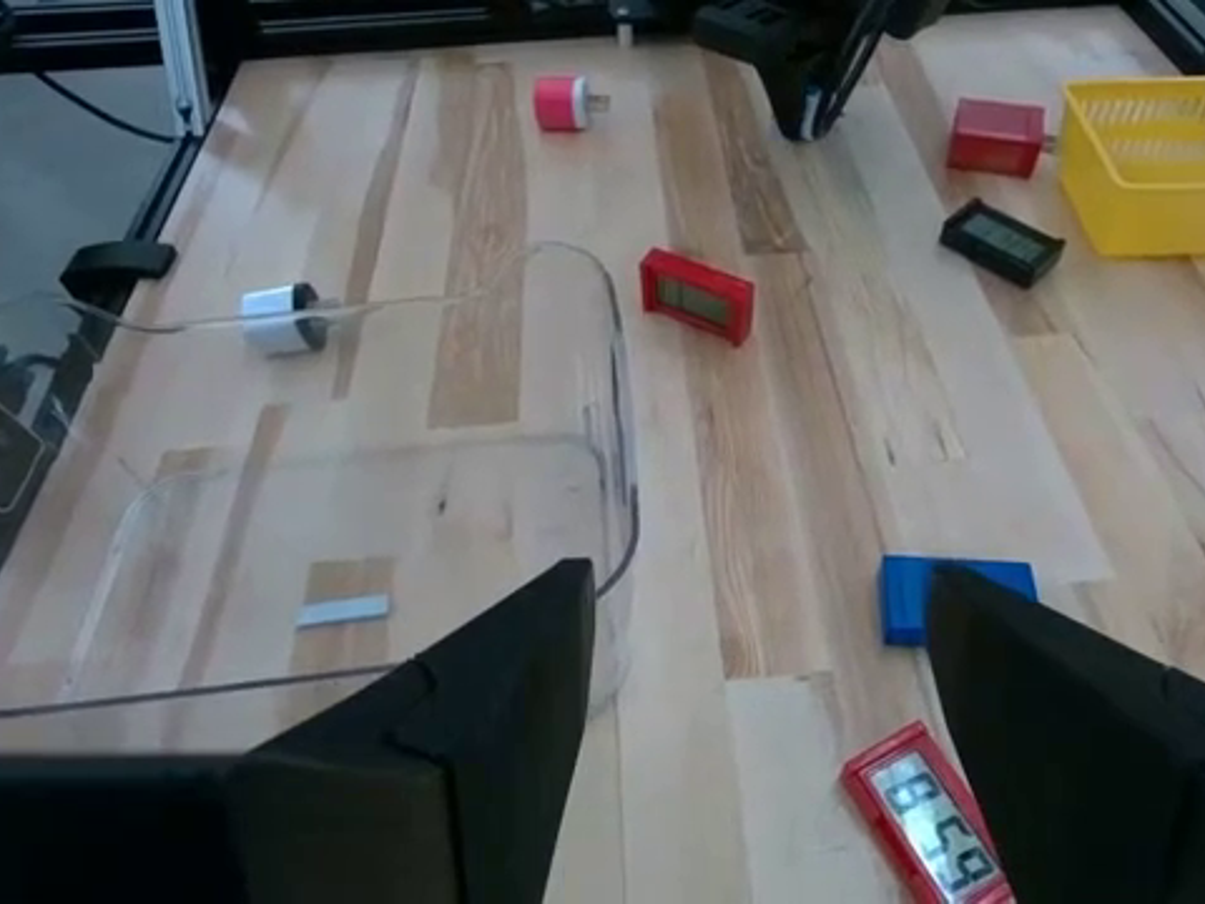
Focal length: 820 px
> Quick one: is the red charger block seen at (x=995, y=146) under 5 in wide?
Yes
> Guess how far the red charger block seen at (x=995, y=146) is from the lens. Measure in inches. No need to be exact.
21
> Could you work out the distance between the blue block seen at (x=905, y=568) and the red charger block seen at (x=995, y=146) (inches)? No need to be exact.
13
